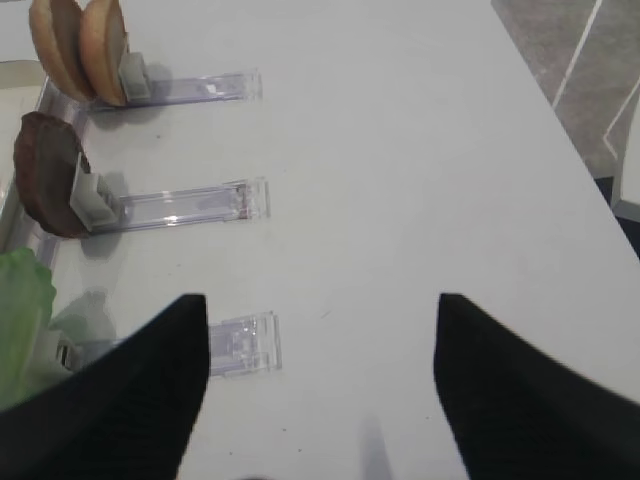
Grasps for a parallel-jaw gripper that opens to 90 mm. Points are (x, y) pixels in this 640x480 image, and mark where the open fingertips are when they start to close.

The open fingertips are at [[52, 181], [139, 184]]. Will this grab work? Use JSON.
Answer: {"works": false, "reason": "finger_hits_object"}

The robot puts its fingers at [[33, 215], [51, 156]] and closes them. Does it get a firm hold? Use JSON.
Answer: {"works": false, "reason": "finger_hits_object"}

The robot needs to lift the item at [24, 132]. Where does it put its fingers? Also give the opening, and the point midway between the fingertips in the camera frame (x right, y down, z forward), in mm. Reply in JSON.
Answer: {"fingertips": [[12, 167], [86, 149]], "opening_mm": 50, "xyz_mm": [-193, -47, 348]}

